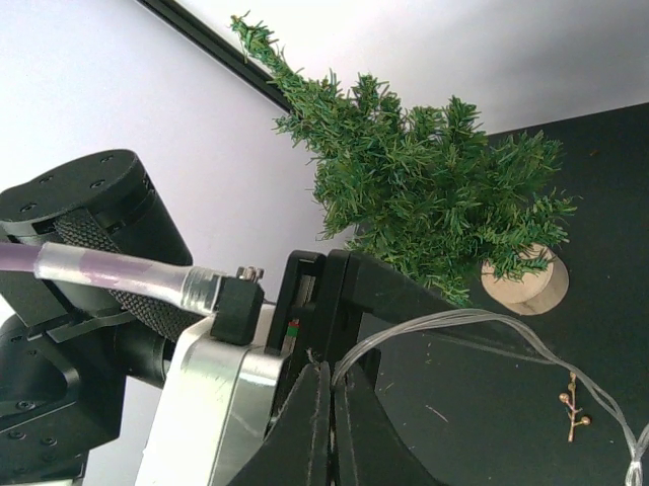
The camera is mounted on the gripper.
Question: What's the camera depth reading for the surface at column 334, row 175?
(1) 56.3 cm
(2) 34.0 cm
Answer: (2) 34.0 cm

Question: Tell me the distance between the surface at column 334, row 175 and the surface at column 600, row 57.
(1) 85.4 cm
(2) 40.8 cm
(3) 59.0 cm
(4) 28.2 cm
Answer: (2) 40.8 cm

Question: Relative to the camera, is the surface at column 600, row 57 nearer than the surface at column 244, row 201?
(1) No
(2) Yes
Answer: (2) Yes

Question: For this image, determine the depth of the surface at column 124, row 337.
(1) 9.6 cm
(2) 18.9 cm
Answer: (2) 18.9 cm

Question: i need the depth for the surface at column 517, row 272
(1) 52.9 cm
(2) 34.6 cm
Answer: (2) 34.6 cm

